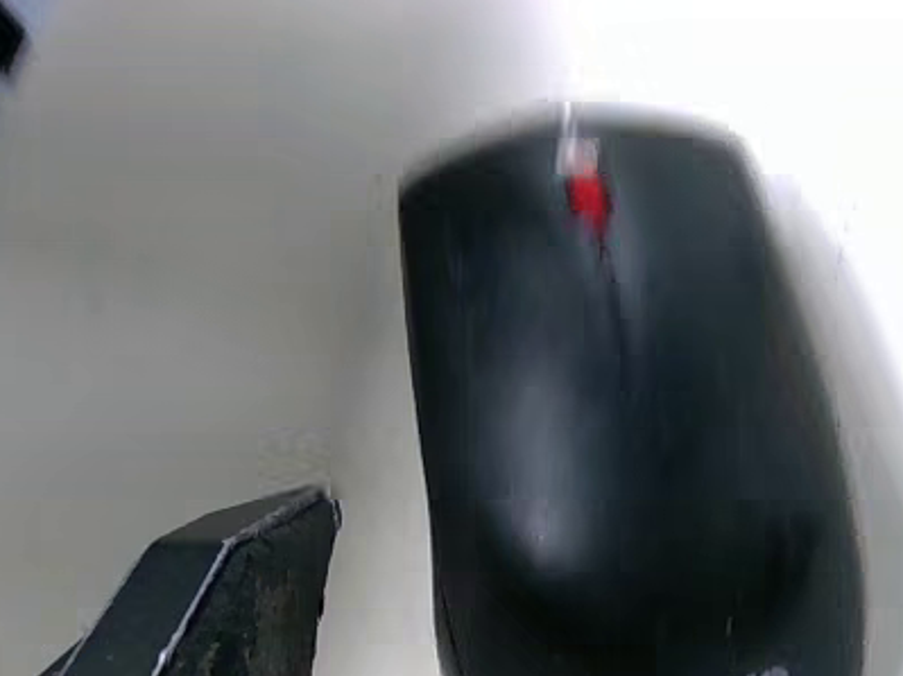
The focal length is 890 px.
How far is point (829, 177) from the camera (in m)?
0.16
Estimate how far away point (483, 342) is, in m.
0.12
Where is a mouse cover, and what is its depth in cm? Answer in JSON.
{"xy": [625, 487], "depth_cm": 10.6}
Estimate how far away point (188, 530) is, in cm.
8.0
